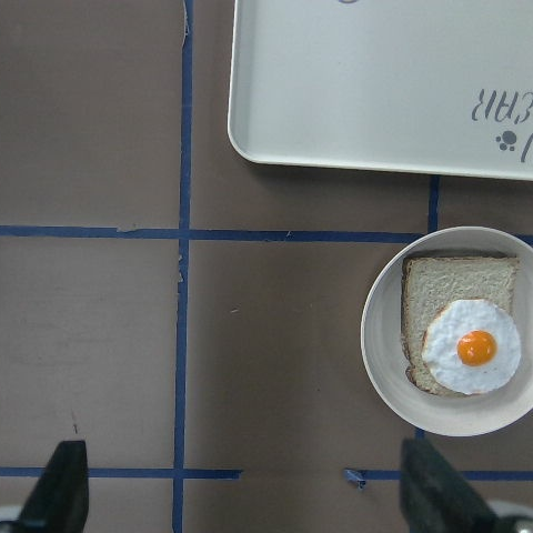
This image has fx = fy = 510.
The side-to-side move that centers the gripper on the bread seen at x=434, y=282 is 0.204 m right.
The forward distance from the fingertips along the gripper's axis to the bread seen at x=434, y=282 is 0.324 m.
